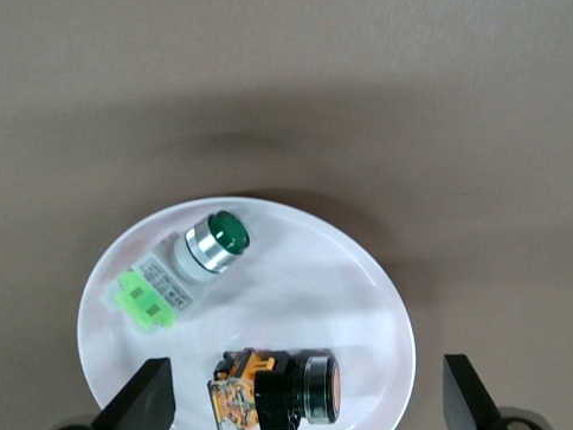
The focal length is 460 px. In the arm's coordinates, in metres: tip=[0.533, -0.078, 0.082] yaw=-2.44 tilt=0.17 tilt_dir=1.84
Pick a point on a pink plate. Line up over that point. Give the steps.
Pink plate: pixel (371, 267)
Where the gripper would land: (326, 266)
Offset right in the image ≈ 0.023 m
Offset up in the image ≈ 0.004 m
Image right, in the arm's axes = (cos(yaw), sin(yaw)) = (cos(-2.44), sin(-2.44)) = (-0.764, -0.645)
Image up, in the arm's axes = (-sin(yaw), cos(yaw)) = (0.645, -0.764)
Move = offset right × image right + offset up × image up = 0.023 × (-0.764, -0.645) + 0.004 × (0.645, -0.764) = (-0.015, -0.018) m
Target = tip + move = (0.533, -0.078) + (-0.015, -0.018) = (0.518, -0.096) m
Length of the move = √((-0.015)² + (-0.018)²) = 0.023 m
Lined up to begin with (within 0.02 m)? 0.023 ≥ 0.02, so no
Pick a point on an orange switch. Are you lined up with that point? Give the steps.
Orange switch: pixel (275, 390)
Where the gripper would land: (326, 266)
Offset right in the image ≈ -0.027 m
Offset up in the image ≈ -0.060 m
Image right, in the arm's axes = (cos(yaw), sin(yaw)) = (cos(-2.44), sin(-2.44)) = (-0.764, -0.645)
Image up, in the arm's axes = (-sin(yaw), cos(yaw)) = (0.645, -0.764)
Move = offset right × image right + offset up × image up = -0.027 × (-0.764, -0.645) + (-0.060) × (0.645, -0.764) = (-0.018, 0.063) m
Target = tip + move = (0.533, -0.078) + (-0.018, 0.063) = (0.515, -0.015) m
Length of the move = √((-0.018)² + 0.063²) = 0.066 m
Lined up (within 0.02 m)? 0.066 ≥ 0.02, so no
